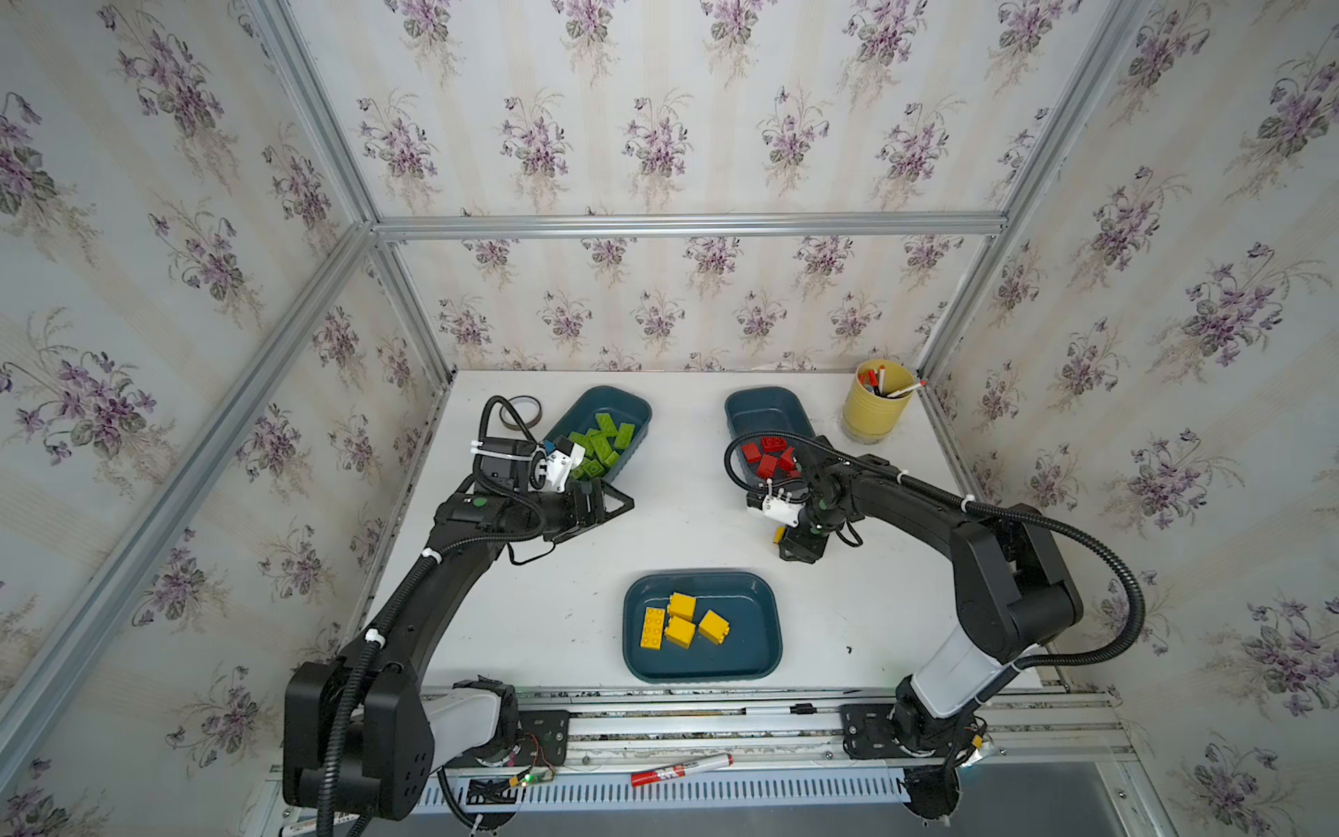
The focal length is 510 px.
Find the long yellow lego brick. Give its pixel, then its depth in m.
(653, 620), 0.847 m
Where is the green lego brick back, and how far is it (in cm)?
(604, 420), 112.2 cm
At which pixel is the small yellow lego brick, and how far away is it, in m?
(680, 631), 0.822 m
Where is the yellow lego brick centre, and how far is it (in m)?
(681, 604), 0.851 m
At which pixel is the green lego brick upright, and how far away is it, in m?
(622, 438), 1.095 m
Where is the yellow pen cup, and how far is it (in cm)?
(867, 414), 102.5 cm
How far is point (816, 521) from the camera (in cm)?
79.1
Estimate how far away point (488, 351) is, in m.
1.224
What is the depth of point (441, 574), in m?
0.500
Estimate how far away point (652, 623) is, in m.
0.844
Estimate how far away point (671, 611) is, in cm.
84.4
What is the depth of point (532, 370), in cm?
125.4
